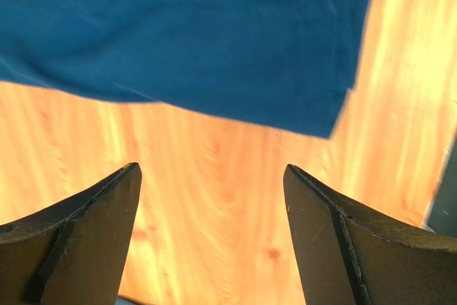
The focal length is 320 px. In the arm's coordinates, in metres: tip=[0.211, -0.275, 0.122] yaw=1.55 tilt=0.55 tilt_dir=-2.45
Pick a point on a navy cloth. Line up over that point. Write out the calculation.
Navy cloth: pixel (221, 35)
Spot straight below the gripper: (268, 97)
Gap right in the picture ≈ -0.040 m
Gap up in the picture ≈ 0.044 m
Picture right, in the arm's axes = (cos(yaw), sin(yaw)) = (cos(1.55), sin(1.55)) = (0.021, 1.000)
Picture up, in the arm's axes = (-sin(yaw), cos(yaw)) = (-1.000, 0.021)
Move = gap right × picture right + gap up × picture up = -0.040 × (0.021, 1.000) + 0.044 × (-1.000, 0.021) = (-0.045, -0.039) m
Target = tip + move = (0.211, -0.275) + (-0.045, -0.039) = (0.166, -0.314) m
Distance to move = √((-0.045)² + (-0.039)²) = 0.060 m
Lined up before the move (within 0.02 m)? 0.060 ≥ 0.02, so no
